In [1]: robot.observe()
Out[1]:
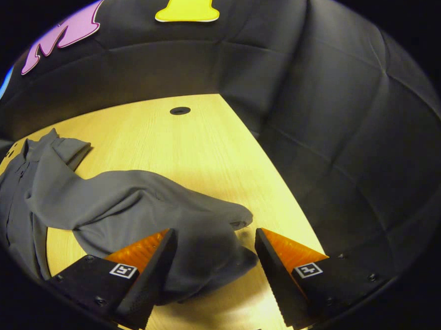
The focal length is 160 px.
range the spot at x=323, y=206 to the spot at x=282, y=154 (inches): 8.5
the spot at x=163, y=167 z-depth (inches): 8.3
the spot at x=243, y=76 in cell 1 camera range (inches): 15.5
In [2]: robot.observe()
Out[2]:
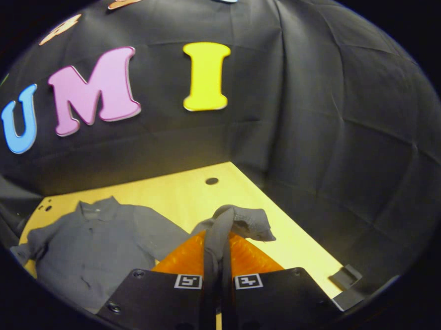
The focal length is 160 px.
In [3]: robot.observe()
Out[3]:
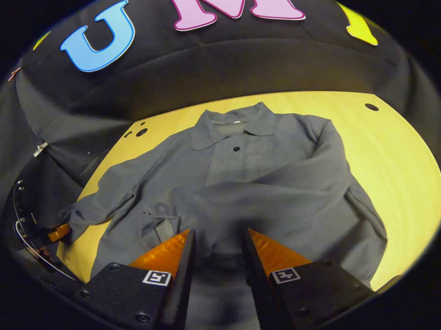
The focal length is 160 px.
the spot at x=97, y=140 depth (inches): 22.8
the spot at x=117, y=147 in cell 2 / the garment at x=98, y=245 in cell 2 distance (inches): 14.7
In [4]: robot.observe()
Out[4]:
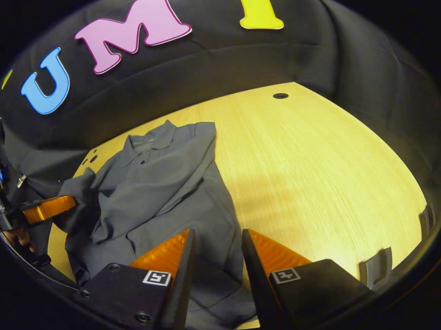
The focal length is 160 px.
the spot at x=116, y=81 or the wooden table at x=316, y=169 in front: wooden table at x=316, y=169
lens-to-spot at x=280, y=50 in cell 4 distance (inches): 15.4
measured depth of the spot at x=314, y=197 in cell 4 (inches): 7.9
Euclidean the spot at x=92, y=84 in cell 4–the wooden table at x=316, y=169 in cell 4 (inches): 27.2
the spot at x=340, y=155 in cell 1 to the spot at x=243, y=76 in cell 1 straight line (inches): 14.0
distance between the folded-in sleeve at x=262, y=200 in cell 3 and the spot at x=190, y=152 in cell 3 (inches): 9.0
